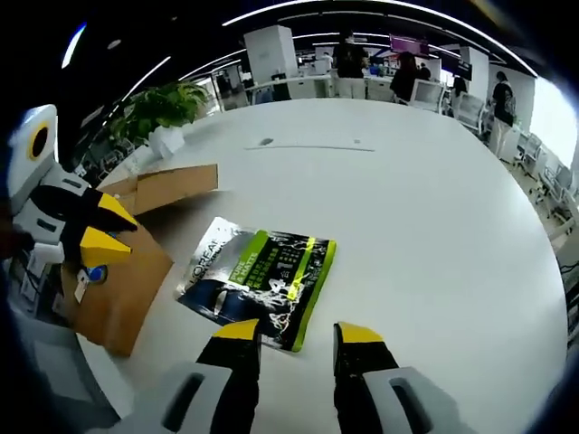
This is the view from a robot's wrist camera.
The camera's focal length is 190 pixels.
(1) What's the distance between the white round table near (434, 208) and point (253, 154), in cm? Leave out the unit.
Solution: 35.9
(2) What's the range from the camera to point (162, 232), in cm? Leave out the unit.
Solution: 26.1
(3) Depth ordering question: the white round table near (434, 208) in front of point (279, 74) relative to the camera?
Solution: Yes.
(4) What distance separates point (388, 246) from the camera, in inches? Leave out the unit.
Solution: 7.4
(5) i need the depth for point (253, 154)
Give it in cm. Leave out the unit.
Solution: 38.5
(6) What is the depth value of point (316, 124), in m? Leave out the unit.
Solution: 0.467
